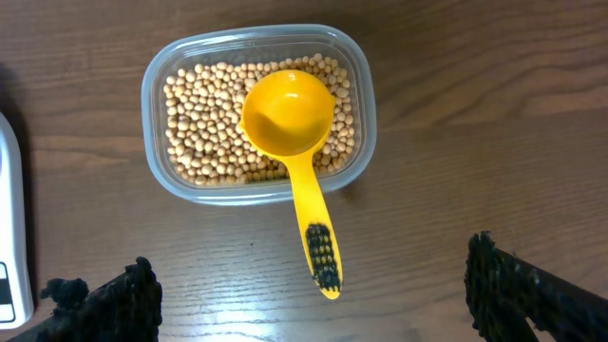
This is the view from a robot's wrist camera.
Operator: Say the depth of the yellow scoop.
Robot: 0.226 m
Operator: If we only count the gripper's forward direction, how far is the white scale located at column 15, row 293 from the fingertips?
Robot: 0.124 m
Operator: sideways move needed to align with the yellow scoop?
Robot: left 0.009 m
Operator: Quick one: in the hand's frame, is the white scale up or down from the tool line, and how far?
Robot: down 0.137 m
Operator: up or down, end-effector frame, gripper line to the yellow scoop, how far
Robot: up 0.023 m
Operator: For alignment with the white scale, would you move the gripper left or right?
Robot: left
